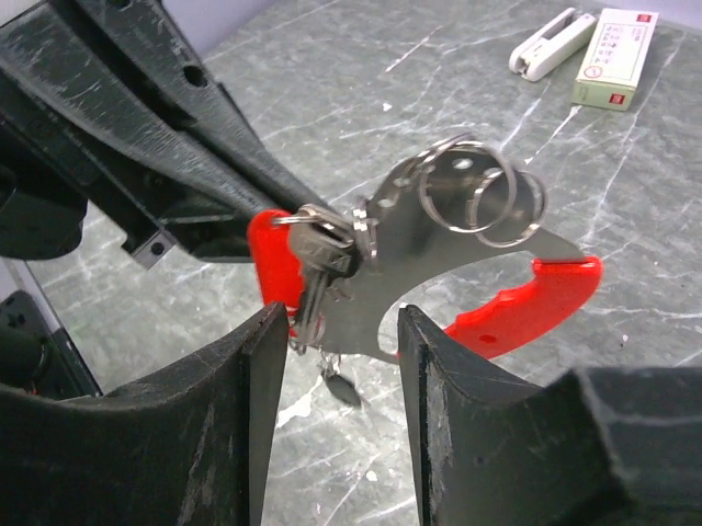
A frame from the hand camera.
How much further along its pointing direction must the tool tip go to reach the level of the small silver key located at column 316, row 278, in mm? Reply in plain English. The gripper's remaining advance to be level with the small silver key located at column 316, row 278 is 10 millimeters.
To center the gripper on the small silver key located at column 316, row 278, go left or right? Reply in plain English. Horizontally, the small silver key located at column 316, row 278 is offset from the gripper to the left.
